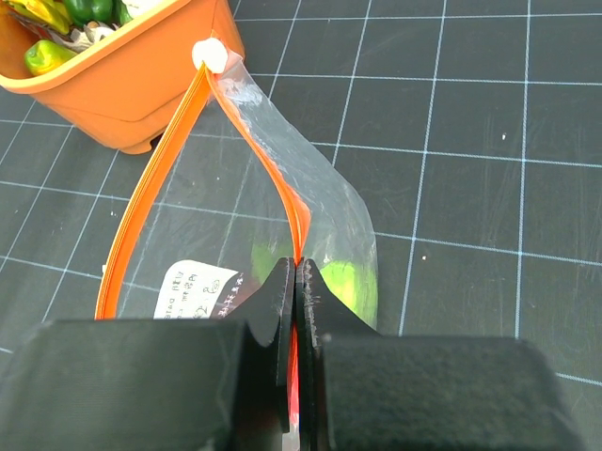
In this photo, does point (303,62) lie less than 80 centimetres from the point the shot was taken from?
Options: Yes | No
Yes
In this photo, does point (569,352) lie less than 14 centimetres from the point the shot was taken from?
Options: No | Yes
No
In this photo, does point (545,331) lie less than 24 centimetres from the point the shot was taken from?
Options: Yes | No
No
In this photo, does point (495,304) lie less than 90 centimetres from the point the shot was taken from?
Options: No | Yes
Yes
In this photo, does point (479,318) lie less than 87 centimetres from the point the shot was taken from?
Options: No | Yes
Yes
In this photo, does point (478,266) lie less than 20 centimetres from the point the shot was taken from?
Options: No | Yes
No
